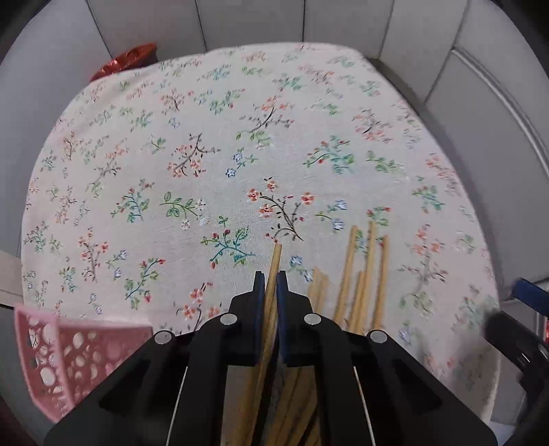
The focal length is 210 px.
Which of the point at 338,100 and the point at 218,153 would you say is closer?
the point at 218,153

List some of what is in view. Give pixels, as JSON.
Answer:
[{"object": "pink perforated basket", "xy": [69, 357]}]

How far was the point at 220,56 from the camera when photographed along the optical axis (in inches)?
10.36

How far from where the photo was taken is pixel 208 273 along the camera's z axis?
15.7 cm

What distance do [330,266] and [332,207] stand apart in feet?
0.162

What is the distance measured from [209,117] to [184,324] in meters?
0.212

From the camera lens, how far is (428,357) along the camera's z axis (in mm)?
119

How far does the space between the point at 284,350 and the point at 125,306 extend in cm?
15.8

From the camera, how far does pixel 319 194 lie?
6.93 inches

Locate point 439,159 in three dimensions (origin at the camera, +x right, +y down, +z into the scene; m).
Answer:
(0.206, -0.083, 0.188)

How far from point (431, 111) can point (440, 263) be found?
2.553ft

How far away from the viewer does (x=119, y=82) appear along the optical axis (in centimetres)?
24.2

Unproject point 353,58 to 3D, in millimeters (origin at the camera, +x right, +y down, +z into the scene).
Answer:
(145, -297, 263)

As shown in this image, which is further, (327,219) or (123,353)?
(327,219)

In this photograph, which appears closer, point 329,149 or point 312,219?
point 312,219

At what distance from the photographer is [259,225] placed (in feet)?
0.553

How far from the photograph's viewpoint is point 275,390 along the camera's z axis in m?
0.122

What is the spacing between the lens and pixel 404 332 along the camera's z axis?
13.1 centimetres
